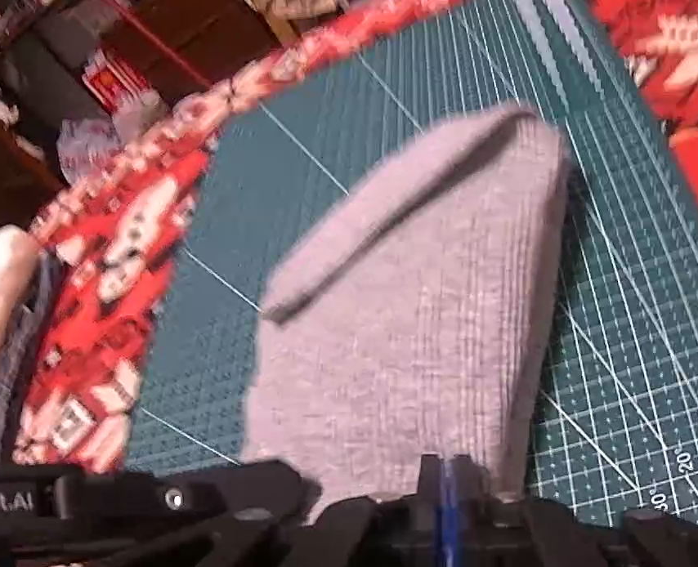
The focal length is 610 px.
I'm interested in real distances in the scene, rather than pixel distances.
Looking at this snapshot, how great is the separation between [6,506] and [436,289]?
5.96 inches

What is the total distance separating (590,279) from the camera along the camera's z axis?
219 millimetres

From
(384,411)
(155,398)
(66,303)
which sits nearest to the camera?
(384,411)

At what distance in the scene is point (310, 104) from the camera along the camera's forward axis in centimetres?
44.5

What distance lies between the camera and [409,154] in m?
0.251

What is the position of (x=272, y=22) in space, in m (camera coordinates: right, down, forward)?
(-0.263, -0.824, 1.809)

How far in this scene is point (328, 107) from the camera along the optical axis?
1.391ft

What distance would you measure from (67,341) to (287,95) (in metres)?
0.263

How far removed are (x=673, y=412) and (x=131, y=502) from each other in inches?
6.45

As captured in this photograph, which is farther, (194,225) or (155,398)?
(194,225)

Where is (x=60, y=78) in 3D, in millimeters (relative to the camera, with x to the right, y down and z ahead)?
(-1293, -906, 2379)

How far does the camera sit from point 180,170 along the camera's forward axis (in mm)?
514

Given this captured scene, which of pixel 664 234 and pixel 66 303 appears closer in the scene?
pixel 664 234

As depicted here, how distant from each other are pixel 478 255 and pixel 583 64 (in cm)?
16.5

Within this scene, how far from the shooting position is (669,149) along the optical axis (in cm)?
23.4

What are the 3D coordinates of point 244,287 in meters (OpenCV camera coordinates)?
(-0.059, 0.002, 0.341)

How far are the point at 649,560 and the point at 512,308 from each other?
134 mm

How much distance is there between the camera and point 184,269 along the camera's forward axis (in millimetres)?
396

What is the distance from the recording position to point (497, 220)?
214mm

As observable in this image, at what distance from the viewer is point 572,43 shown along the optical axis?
317 mm

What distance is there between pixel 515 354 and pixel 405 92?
0.238 meters

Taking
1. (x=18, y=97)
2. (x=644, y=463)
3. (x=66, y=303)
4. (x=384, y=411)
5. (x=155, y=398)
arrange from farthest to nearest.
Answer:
1. (x=18, y=97)
2. (x=66, y=303)
3. (x=155, y=398)
4. (x=384, y=411)
5. (x=644, y=463)

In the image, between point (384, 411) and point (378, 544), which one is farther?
point (384, 411)
